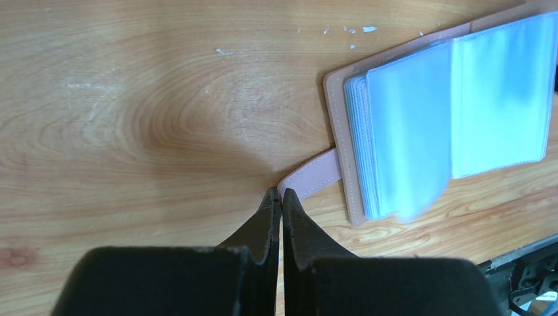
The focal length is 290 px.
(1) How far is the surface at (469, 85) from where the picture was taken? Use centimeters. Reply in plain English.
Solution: The distance from the camera to the surface at (469, 85) is 17.8 centimeters.
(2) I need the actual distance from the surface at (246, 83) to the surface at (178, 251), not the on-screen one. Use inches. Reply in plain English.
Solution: A straight line from the surface at (246, 83) to the surface at (178, 251) would be 4.4 inches long.
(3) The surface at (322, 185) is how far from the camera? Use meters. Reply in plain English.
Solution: From the lens, the surface at (322, 185) is about 0.171 meters away.
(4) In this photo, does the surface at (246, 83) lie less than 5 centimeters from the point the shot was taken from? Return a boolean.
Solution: false
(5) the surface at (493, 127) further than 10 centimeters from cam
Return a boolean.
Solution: true
